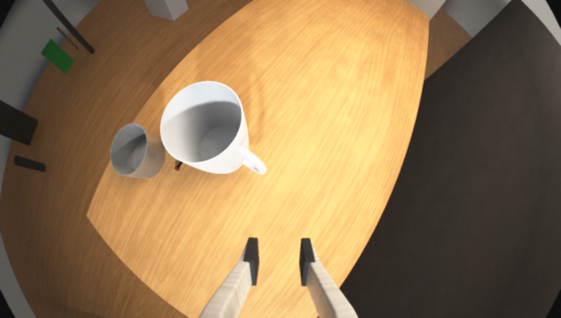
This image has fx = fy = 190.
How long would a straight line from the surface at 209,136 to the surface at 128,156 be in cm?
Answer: 17.6
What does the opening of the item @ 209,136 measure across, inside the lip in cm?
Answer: 9.7
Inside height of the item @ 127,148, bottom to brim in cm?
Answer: 6.5
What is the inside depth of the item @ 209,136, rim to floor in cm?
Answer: 12.7
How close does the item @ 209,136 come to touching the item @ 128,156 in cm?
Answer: 6.5
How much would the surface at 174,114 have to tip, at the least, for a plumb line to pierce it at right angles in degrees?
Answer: 90
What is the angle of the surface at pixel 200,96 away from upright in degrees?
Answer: 1
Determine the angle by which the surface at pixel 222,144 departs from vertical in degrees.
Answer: 90
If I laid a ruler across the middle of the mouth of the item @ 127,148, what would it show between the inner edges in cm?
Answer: 8.6
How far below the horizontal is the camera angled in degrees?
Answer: 78
